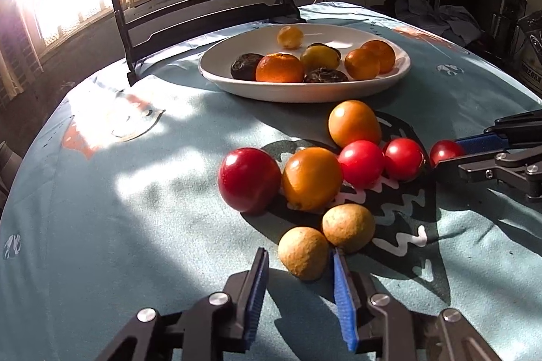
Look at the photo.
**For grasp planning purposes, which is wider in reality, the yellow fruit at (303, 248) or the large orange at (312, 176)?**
The large orange

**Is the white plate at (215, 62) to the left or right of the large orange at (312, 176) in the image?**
Left

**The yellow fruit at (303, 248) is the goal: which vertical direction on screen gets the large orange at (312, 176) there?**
Down

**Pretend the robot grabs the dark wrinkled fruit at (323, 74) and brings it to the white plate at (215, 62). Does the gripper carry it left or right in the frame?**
Left

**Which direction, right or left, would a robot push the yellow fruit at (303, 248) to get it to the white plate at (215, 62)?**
Left

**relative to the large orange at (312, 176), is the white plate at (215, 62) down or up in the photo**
Up

